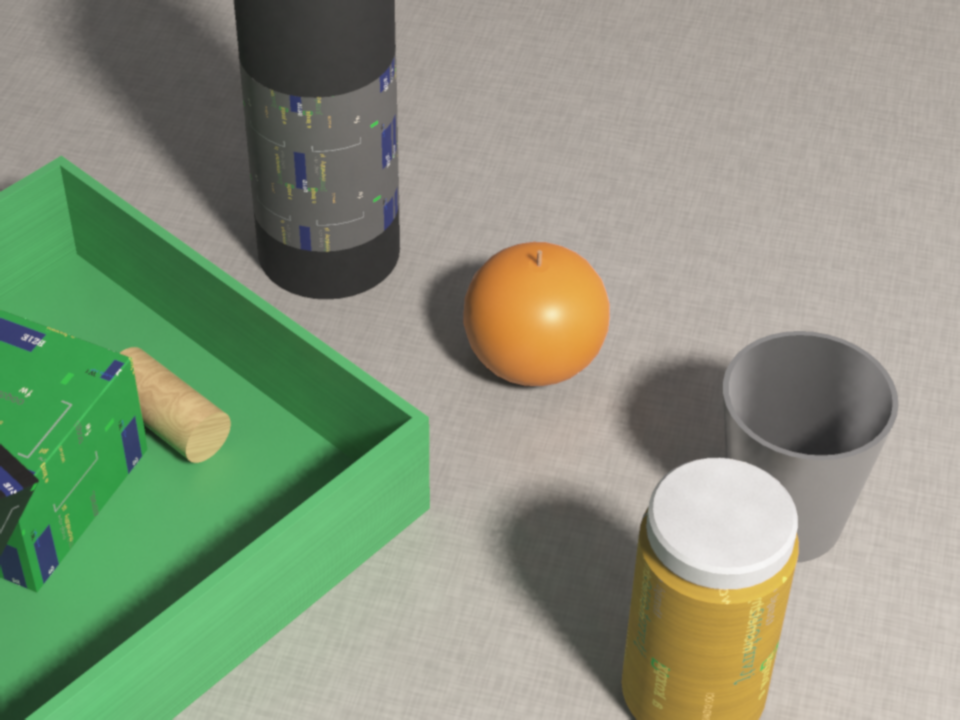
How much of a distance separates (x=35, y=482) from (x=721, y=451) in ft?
1.25

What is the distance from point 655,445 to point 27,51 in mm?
540

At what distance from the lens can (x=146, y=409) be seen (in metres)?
1.06

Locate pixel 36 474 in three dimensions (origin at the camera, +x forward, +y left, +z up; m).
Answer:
(0.963, 0.222, -0.057)

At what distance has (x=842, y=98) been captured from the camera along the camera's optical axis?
4.267 feet

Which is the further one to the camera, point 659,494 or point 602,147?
point 602,147

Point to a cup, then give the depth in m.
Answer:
[810, 417], 1.040 m

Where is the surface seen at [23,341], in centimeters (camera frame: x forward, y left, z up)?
(102.5, 24.3, 1.0)

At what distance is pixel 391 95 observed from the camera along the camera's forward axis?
1.09m

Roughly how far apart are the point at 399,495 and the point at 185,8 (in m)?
0.50

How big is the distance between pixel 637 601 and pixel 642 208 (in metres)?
0.38

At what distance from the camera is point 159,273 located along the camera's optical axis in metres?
1.11

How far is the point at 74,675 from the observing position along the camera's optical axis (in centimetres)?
97.1

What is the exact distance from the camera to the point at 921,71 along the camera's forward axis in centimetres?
132.2

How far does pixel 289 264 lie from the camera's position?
1147 millimetres

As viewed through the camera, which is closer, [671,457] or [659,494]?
[659,494]

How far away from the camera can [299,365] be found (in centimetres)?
105.5

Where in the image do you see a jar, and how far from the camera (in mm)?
(709, 593), 858 mm
